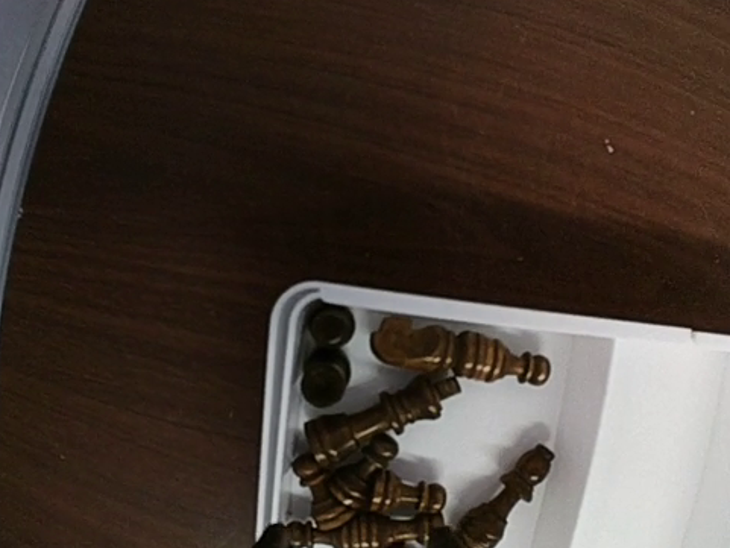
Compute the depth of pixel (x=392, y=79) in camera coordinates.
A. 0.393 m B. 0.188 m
B.
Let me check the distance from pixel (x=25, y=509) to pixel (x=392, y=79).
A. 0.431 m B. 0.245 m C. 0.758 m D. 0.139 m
B.
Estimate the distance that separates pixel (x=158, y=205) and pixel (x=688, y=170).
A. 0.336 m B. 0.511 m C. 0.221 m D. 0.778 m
C.
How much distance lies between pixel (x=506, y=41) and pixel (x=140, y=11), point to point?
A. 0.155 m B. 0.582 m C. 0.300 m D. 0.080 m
A.
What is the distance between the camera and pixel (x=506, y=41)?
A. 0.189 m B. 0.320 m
A.
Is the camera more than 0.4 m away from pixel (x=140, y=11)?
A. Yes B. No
B.
